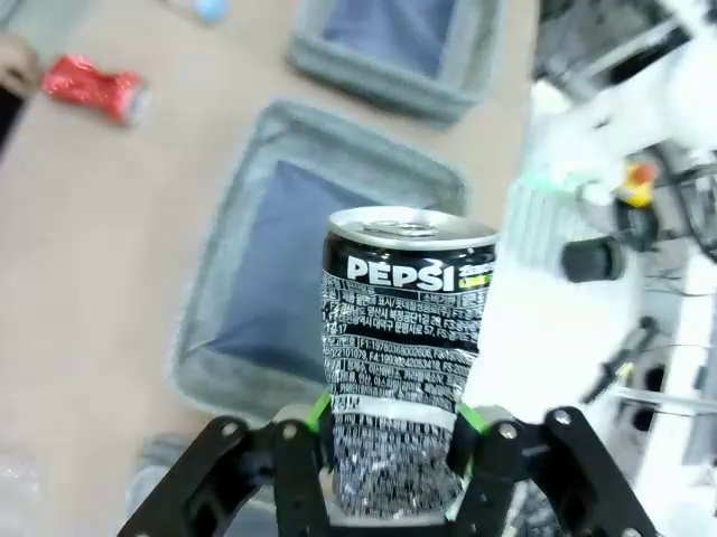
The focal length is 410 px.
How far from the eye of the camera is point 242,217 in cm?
38.9

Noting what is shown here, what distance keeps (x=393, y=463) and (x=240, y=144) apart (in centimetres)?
37.3

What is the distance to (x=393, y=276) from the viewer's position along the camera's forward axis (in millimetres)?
100

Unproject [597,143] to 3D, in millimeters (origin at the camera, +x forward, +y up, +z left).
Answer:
(576, 218, -395)

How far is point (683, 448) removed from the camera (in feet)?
2.04

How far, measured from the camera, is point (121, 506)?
0.34 m

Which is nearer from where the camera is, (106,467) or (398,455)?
(398,455)

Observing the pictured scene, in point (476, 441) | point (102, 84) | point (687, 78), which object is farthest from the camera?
point (687, 78)

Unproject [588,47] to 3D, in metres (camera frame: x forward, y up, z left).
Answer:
(1.804, 1.293, -1.295)

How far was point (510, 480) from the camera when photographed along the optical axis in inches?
3.37

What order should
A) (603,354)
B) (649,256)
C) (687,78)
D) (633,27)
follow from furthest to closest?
(633,27) → (649,256) → (603,354) → (687,78)

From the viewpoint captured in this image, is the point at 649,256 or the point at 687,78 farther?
the point at 649,256

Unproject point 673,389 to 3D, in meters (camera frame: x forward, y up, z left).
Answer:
(0.637, -0.241, -0.645)

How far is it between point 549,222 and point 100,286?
71.0 cm

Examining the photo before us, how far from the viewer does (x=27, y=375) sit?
0.32 metres

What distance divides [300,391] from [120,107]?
0.34 metres

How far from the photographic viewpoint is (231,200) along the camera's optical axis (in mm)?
353

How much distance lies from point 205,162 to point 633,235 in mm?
843

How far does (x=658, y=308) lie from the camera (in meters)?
0.75

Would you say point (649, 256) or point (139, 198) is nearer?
point (139, 198)

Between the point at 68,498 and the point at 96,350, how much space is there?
18.7 cm

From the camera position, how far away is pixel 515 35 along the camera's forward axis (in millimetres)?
532

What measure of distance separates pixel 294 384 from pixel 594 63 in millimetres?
2233
